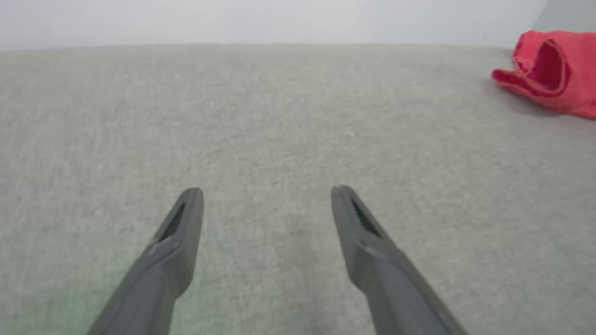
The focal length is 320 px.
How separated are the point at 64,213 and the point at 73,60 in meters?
0.157

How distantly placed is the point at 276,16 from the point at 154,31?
0.538 feet

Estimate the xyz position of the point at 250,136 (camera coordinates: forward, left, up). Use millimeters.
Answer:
(181, 27, 18)

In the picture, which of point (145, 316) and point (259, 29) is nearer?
point (145, 316)

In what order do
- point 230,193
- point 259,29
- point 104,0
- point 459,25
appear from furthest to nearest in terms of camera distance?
point 459,25 → point 259,29 → point 104,0 → point 230,193

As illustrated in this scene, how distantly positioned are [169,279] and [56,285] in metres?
0.066

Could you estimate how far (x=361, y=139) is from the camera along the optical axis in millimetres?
191

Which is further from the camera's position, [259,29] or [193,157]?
[259,29]

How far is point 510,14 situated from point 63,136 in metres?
0.708

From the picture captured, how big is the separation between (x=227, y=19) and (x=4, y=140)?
0.323 metres

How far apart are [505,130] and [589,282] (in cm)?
10.4

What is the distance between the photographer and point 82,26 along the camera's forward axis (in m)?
0.356

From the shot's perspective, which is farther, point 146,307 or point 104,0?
point 104,0

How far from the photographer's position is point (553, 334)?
128mm

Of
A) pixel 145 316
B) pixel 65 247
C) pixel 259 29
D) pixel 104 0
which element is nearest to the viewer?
pixel 145 316

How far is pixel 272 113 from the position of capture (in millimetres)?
199

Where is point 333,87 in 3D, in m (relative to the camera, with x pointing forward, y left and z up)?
(0.235, -0.025, 0.058)

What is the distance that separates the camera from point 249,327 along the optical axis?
11.1cm

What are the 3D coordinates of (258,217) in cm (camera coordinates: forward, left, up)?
(14.2, 1.8, -2.2)

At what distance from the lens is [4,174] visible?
139 millimetres

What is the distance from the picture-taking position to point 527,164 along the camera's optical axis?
0.644ft

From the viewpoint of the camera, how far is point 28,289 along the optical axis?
10.7cm

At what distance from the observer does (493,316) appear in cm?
12.8
